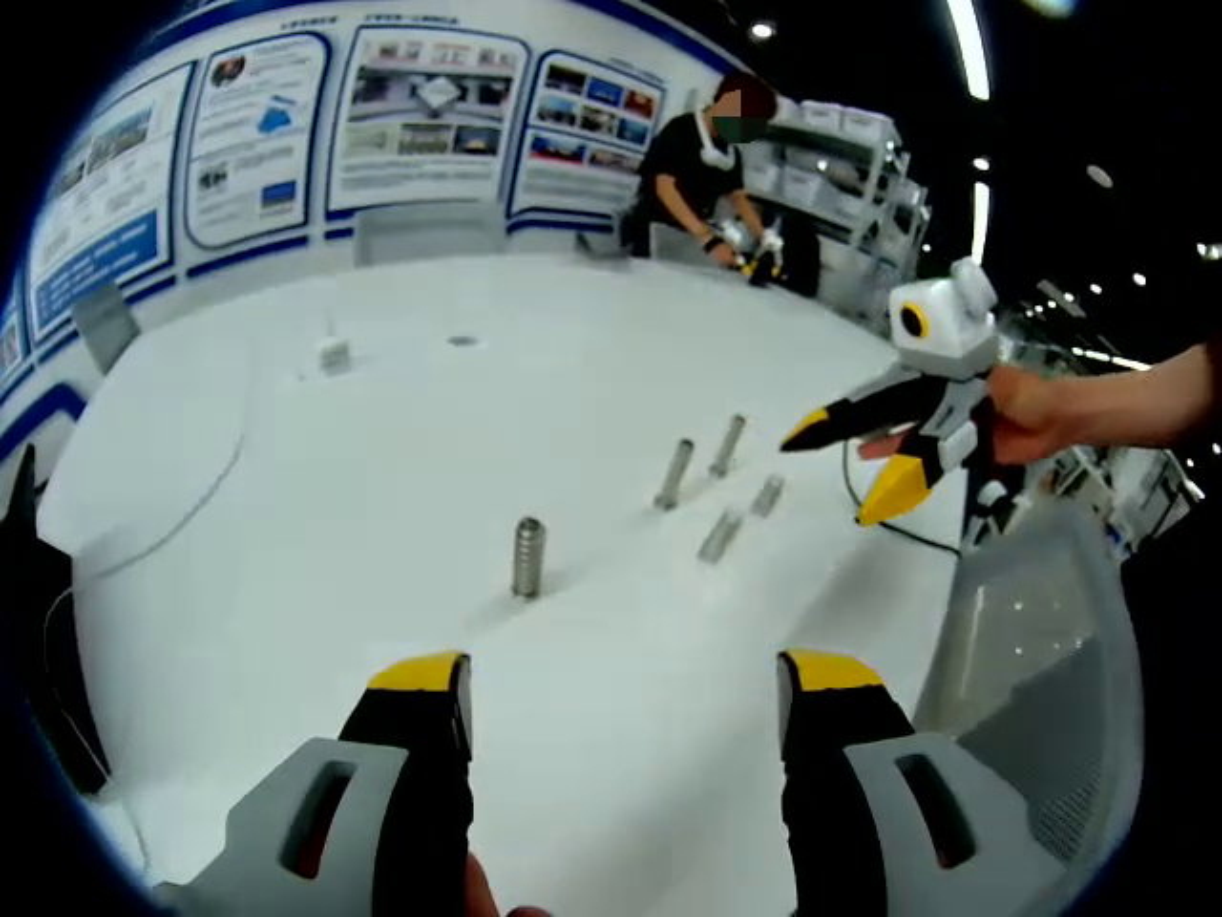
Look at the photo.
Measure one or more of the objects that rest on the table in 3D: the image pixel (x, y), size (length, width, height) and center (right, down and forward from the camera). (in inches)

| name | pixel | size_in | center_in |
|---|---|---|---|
| metal spring | [527, 566] | [0.6, 0.4, 2.2] | [-1.7, 2.2, 8.1] |

